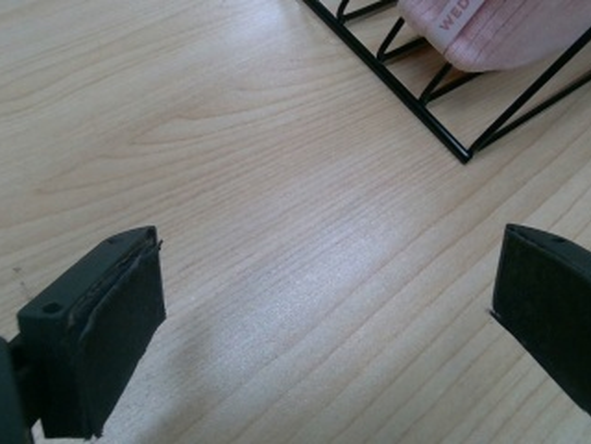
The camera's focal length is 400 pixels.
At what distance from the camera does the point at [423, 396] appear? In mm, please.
The point at [423, 396] sits about 135 millimeters away.
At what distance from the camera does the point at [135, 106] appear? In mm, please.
The point at [135, 106] sits about 175 millimeters away.
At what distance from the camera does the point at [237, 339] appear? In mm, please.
The point at [237, 339] sits about 137 millimeters away.
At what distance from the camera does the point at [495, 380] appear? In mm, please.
The point at [495, 380] sits about 139 millimeters away.
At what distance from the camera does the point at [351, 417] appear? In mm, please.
The point at [351, 417] sits about 130 millimeters away.
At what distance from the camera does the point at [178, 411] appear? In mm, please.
The point at [178, 411] sits about 126 millimeters away.
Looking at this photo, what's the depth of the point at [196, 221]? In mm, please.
Roughly 154 millimeters.
